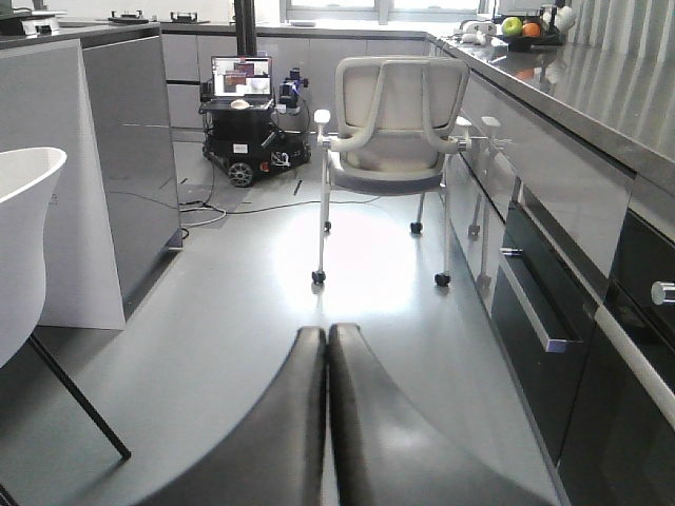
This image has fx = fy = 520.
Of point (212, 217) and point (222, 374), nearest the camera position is point (222, 374).
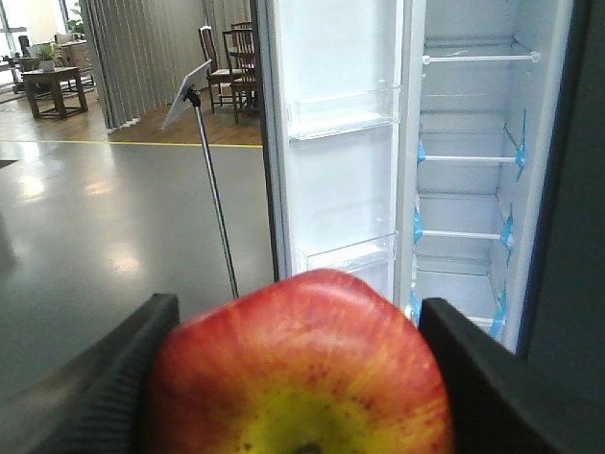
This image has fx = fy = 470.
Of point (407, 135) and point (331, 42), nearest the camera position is point (331, 42).
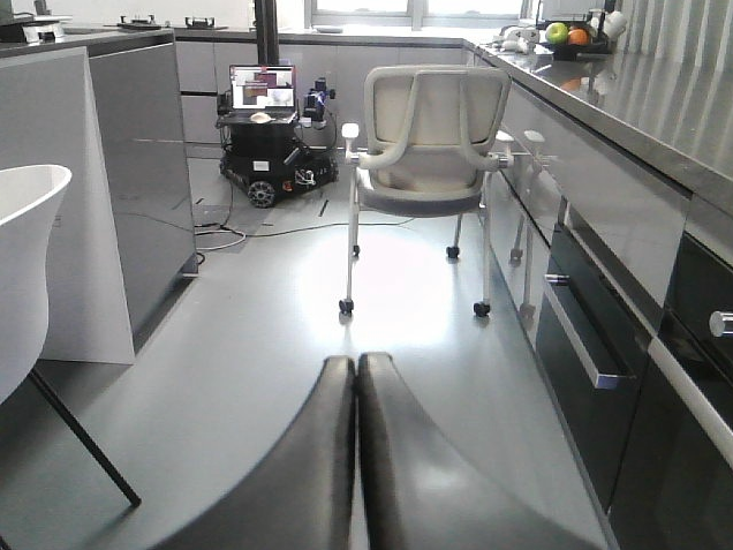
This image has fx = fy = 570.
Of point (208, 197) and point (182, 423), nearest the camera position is point (182, 423).
